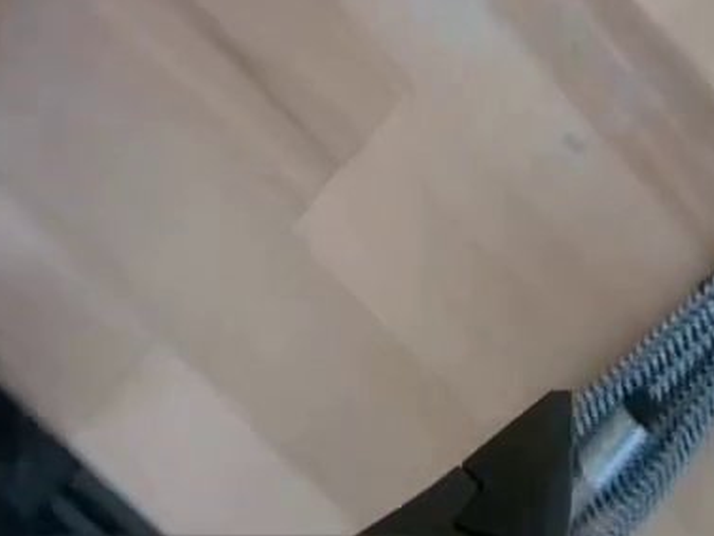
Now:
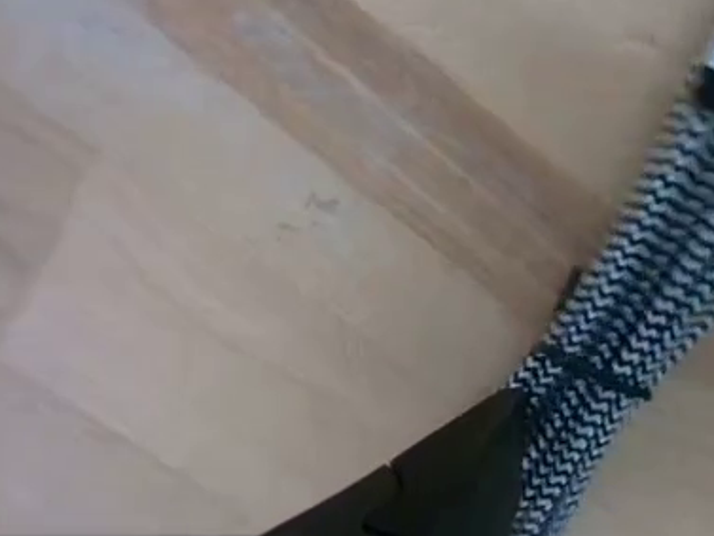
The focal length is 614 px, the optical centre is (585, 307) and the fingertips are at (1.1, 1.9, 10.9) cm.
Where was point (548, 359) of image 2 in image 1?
out of view
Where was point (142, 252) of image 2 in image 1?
[425, 164]
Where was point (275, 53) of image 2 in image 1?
[567, 28]
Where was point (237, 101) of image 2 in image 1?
[529, 59]
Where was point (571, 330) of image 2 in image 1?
out of view
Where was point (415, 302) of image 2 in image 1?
[624, 226]
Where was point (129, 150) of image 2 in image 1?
[438, 88]
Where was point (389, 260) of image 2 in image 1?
[613, 191]
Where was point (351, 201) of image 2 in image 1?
[595, 146]
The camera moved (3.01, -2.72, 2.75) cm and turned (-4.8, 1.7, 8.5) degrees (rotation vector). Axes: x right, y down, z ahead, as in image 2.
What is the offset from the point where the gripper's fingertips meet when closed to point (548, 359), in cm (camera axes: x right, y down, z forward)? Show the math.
Same point in image 1: out of view, so can't triangulate
Depth: about 9.9 cm
Right of the camera = (x - centre x) * depth / focal length = (548 - 585) * 9.9 / 614 = -0.6 cm
Down from the camera = (y - centre y) * depth / focal length = (359 - 307) * 9.9 / 614 = 0.8 cm
Offset = (right, down, depth) - fingertips = (-0.6, 0.8, 9.9) - (1.1, 1.9, 10.9) = (-1.7, -1.1, -1.0) cm
If I closed now, would that point be between the fingertips? maybe
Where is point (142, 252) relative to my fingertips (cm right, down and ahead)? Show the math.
Same point in image 1: (425, 164)
Lens distortion: small
With the camera's turn undone = (425, 164) rotated by (4.8, -1.7, -8.5) degrees = (378, 135)
Shift in x = 378 - 142 = 236 px
Pixels from centre = 378 - 585 = -207 px
Depth = (focal length * move right - pixels from centre * move ahead) / shift = (614 * 3.01 - (-207) * 2.75) / 236 = (1848.14 - (-569.25)) / 236 = 2417.39 / 236 = 10.2 cm
Right of the camera = (x - centre x) * depth / focal length = (142 - 585) * 10.2 / 614 = -7.4 cm
Down from the camera = (y - centre y) * depth / focal length = (252 - 307) * 10.2 / 614 = -0.9 cm
Offset = (right, down, depth) - fingertips = (-7.4, -0.9, 10.2) - (1.1, 1.9, 10.9) = (-8.5, -2.8, -0.7) cm
If I closed now, would that point be between the fingertips? no
